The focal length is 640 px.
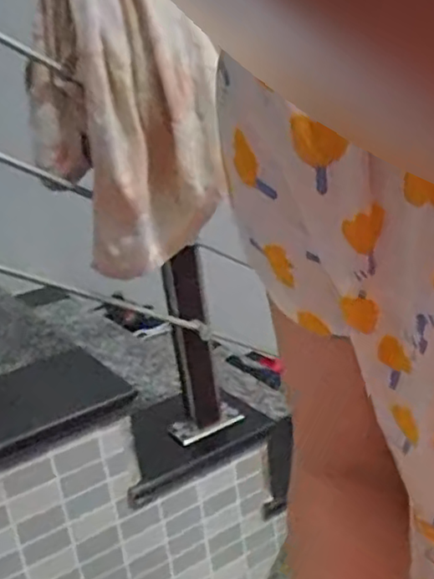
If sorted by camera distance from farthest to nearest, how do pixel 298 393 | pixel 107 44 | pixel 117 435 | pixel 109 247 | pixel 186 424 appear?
pixel 186 424, pixel 117 435, pixel 109 247, pixel 107 44, pixel 298 393

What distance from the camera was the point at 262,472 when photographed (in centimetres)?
110.0

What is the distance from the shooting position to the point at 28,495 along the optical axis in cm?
86.2

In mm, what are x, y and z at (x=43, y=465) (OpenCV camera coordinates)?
(-238, 241, 865)

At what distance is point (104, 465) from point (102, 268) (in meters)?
0.30

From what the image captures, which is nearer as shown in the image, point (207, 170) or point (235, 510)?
point (207, 170)

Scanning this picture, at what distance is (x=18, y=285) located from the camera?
62.85 inches

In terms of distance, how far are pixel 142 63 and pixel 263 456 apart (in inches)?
26.50

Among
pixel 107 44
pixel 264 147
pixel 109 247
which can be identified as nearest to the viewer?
pixel 264 147

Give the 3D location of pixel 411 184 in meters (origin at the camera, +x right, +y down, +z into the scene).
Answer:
(0.080, -0.043, 0.262)

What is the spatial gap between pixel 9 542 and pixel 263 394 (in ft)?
2.40

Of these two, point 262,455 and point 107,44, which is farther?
point 262,455

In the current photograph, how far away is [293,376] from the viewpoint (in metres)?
0.38

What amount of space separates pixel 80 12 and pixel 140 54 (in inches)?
3.09

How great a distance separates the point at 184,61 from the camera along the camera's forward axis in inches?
29.84

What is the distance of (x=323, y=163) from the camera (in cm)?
26.6

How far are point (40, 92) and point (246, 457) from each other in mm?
655

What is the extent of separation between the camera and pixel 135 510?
970 mm

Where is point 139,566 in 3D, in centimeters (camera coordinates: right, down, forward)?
(-12.4, 44.0, 99.8)

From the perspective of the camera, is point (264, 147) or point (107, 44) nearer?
point (264, 147)

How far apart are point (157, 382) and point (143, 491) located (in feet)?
1.06

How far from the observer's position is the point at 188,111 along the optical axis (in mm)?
774

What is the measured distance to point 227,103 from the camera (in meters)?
0.29
